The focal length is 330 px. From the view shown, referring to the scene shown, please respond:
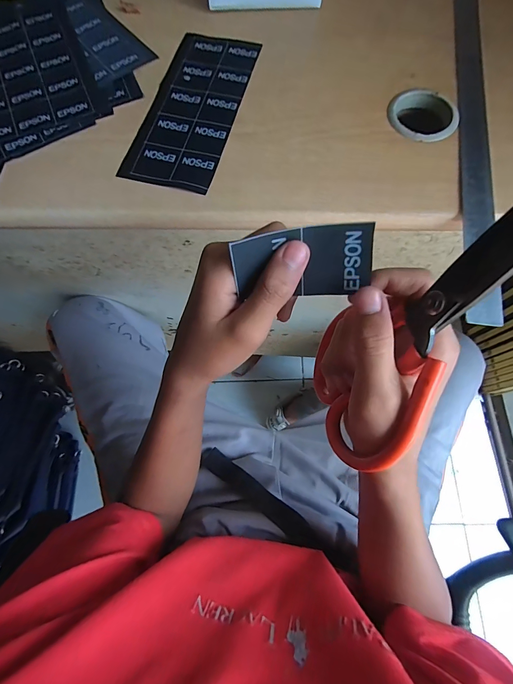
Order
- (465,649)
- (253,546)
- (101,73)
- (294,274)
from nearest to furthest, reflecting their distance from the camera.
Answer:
(294,274) < (465,649) < (253,546) < (101,73)

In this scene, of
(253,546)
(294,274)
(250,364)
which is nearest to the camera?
(294,274)

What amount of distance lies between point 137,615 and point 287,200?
0.347 metres

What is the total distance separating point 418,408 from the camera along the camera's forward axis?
0.171 meters

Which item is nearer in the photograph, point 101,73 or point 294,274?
point 294,274

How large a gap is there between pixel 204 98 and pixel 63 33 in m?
0.196

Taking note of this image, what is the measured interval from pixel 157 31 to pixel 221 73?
4.00 inches

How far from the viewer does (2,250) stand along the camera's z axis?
41.2cm

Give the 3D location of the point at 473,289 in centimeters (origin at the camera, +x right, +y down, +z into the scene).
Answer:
(9.9, -2.4, 15.1)

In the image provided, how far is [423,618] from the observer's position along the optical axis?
273mm

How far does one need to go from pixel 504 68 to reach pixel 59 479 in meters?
1.163

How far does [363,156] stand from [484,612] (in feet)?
3.549

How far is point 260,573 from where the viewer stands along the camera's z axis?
0.979 ft

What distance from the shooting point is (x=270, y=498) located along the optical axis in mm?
389

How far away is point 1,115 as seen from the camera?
34.1cm

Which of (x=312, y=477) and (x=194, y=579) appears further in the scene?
(x=312, y=477)

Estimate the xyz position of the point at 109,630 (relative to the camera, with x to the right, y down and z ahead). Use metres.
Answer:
(-0.091, 0.179, 0.204)

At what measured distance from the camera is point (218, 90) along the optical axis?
0.350 meters

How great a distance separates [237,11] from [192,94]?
0.137 metres

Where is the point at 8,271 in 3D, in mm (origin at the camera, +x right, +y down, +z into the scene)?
(-343, -97, 456)

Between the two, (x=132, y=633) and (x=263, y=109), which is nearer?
(x=132, y=633)

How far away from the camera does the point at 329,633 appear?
238 mm

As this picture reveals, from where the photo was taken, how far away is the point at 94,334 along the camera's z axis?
494 mm
